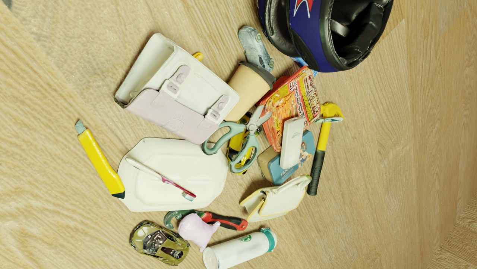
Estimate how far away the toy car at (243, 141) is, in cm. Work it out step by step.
Endpoints: (251, 114), (228, 162)
Actual size ≈ 12.6 cm
Apparent size = √((251 - 228)² + (162 - 114)²) = 53 px
Focal length ≈ 340 px
Depth = focal length · actual size / apparent size = 340 · 12.6 / 53 = 80.8 cm
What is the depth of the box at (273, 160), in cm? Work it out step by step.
Endpoints: (263, 176), (311, 132)
Actual size ≈ 17.8 cm
Apparent size = √((311 - 263)² + (176 - 132)²) = 65 px
Depth = focal length · actual size / apparent size = 340 · 17.8 / 65 = 93.1 cm
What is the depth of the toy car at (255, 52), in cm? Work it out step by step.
Endpoints: (245, 26), (268, 71)
Actual size ≈ 11.3 cm
Apparent size = √((268 - 245)² + (71 - 26)²) = 51 px
Depth = focal length · actual size / apparent size = 340 · 11.3 / 51 = 75.3 cm
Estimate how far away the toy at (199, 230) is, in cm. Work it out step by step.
Endpoints: (219, 221), (199, 250)
Actual size ≈ 8.2 cm
Apparent size = √((219 - 199)² + (250 - 221)²) = 35 px
Depth = focal length · actual size / apparent size = 340 · 8.2 / 35 = 79.7 cm
